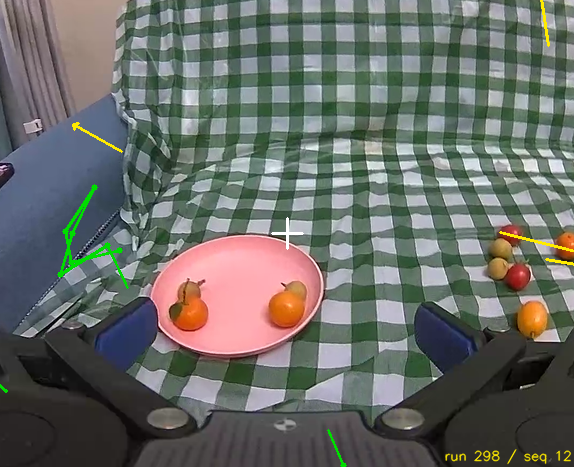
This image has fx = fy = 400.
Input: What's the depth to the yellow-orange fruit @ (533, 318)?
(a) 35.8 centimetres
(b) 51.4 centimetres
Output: a
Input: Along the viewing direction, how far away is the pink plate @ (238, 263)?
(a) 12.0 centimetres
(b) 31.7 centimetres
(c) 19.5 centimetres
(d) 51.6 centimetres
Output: d
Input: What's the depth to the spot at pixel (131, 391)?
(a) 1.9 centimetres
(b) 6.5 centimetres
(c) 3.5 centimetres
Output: b
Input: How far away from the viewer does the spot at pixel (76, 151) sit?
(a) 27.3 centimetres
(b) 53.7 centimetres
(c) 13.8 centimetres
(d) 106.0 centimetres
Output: b
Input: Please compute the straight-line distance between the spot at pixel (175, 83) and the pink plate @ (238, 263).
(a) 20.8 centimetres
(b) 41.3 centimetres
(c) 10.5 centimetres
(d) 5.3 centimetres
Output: b
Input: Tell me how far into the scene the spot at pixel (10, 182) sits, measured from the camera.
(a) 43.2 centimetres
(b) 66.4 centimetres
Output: a
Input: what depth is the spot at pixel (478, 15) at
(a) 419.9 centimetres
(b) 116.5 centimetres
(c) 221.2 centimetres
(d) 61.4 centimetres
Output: d
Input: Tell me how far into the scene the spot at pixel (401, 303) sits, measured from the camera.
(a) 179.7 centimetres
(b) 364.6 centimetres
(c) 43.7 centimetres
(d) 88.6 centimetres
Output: c
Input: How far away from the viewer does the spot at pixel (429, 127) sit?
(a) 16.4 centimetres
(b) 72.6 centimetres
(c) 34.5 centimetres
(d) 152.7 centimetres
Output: b
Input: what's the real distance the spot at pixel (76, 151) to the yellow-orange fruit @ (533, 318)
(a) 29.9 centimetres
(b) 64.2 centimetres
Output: b
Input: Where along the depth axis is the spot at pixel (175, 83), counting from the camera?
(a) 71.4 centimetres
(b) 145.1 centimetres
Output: a
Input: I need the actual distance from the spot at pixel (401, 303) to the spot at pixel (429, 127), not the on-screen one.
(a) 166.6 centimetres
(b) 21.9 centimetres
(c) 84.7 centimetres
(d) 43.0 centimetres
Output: d
